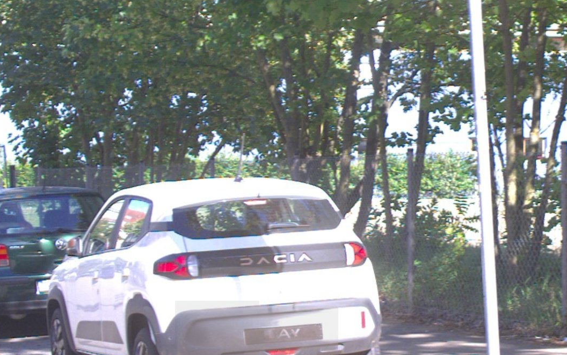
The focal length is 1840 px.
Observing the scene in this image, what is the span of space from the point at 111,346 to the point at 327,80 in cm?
942

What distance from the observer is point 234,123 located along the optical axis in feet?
94.5

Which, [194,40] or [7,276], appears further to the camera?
[194,40]

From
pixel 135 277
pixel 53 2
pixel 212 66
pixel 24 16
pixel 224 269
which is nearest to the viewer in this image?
pixel 224 269

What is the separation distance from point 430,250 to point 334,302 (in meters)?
8.81

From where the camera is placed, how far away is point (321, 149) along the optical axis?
22.5 meters

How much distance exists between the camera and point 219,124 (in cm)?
2798

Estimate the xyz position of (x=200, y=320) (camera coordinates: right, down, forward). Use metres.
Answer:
(-0.52, 0.87, 11.36)

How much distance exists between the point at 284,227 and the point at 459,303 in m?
4.93

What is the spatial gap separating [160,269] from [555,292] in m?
6.77

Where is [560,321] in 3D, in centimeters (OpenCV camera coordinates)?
(231, 120, 1527)

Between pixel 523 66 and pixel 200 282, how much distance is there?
8574 millimetres

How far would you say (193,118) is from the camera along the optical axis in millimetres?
26866

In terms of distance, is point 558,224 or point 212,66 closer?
point 558,224

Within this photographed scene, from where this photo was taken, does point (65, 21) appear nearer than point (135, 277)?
No

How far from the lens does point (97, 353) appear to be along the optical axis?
13353mm

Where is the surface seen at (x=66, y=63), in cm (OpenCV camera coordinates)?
(-329, -172, 2814)

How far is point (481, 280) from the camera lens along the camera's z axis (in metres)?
18.3

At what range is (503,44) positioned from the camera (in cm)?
1948

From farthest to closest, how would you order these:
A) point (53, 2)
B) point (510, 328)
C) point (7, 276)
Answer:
1. point (53, 2)
2. point (7, 276)
3. point (510, 328)

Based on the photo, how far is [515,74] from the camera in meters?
19.4

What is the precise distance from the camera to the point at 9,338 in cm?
1788

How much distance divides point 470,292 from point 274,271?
276 inches
